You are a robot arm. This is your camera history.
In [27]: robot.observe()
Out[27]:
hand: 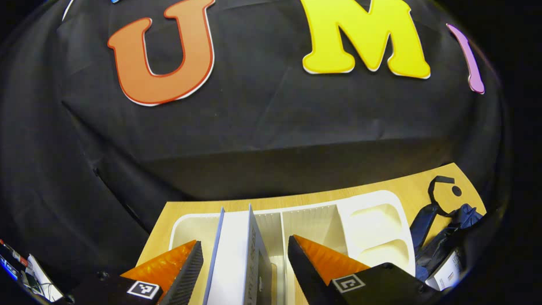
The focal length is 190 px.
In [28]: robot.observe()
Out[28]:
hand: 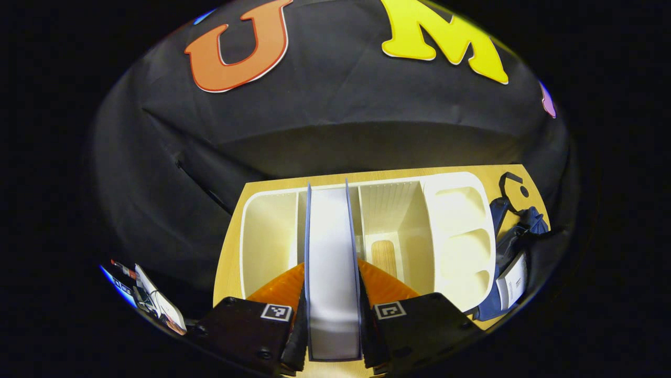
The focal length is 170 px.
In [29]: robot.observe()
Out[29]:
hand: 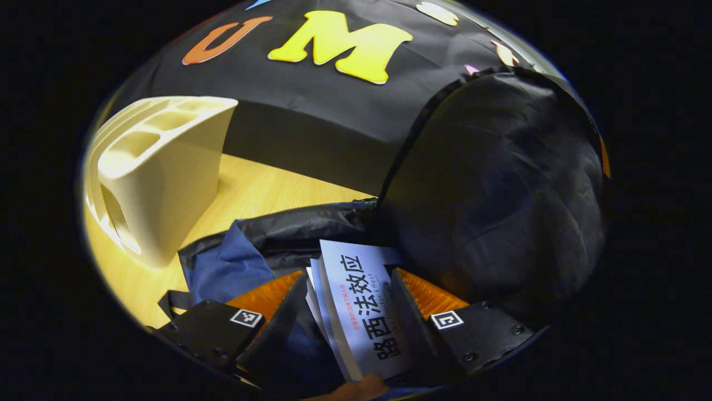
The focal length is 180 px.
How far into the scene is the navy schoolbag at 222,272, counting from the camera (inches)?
4.7 inches
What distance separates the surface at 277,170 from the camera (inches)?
16.5 inches
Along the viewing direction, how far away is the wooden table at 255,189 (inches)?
12.3 inches
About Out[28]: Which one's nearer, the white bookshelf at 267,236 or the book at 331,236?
the book
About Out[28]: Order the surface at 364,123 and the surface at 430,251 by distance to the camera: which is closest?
the surface at 430,251
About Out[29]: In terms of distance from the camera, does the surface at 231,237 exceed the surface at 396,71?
no
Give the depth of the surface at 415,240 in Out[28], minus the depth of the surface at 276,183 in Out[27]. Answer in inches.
-9.5 inches
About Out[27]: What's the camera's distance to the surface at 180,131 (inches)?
15.2 inches
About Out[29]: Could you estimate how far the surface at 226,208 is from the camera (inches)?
9.1 inches
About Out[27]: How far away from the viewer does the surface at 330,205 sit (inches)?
9.3 inches
